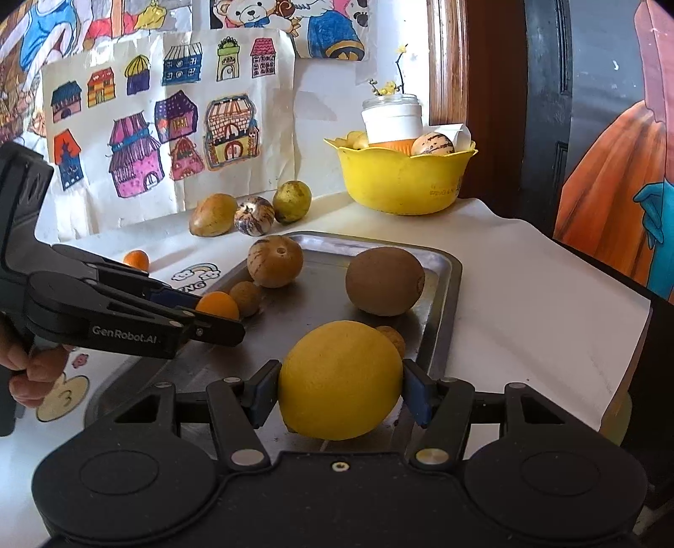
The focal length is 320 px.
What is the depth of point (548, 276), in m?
0.288
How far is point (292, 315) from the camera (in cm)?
25.5
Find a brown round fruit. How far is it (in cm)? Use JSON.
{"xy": [384, 278], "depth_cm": 22.5}
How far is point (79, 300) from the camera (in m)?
0.108
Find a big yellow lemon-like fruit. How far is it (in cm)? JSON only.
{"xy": [340, 379], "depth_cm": 11.4}
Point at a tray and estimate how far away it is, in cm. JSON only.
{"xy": [316, 299], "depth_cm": 27.2}
